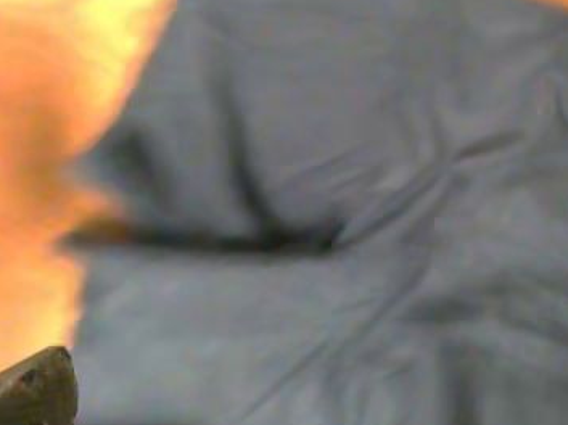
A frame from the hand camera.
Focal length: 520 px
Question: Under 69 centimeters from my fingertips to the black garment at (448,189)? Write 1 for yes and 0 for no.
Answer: 1

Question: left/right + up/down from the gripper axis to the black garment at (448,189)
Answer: right: 8.5 centimeters; down: 8.0 centimeters

